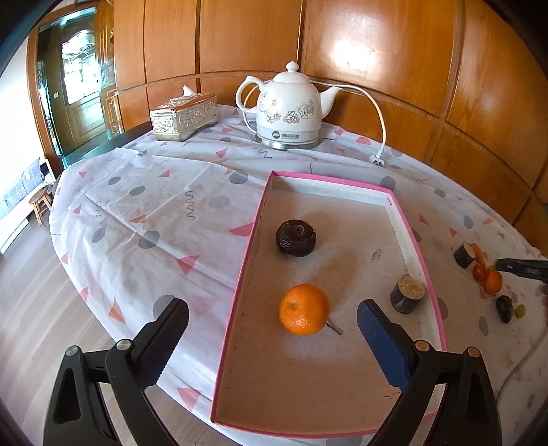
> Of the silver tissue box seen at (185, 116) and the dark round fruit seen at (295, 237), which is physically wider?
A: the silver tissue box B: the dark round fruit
A
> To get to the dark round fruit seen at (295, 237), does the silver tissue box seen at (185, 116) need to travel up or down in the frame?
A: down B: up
A
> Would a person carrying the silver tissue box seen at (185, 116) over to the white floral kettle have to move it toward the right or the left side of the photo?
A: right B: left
A
